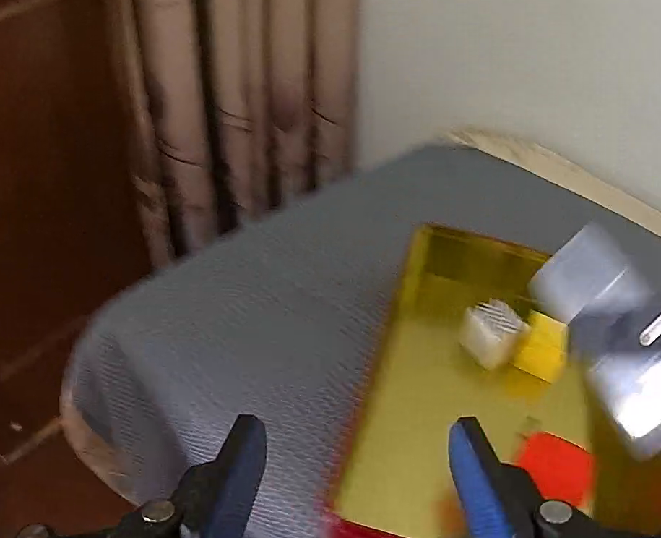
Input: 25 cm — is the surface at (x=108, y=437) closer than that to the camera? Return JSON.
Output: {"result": false}
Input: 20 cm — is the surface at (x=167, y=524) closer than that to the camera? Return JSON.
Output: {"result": true}
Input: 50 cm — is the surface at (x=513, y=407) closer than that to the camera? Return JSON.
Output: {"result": true}
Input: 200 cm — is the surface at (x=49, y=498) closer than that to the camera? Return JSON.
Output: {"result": true}
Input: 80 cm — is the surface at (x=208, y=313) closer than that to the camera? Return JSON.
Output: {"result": true}
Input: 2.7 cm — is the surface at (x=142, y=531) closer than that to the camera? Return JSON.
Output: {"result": false}
